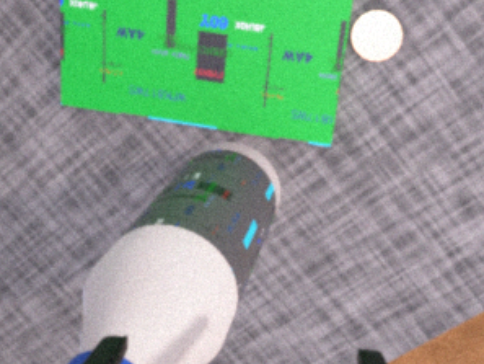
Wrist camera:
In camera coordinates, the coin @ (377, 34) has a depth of 31.7 cm.
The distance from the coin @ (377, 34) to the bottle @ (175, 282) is 17.1 cm.
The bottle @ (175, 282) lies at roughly 22.9 cm from the camera.
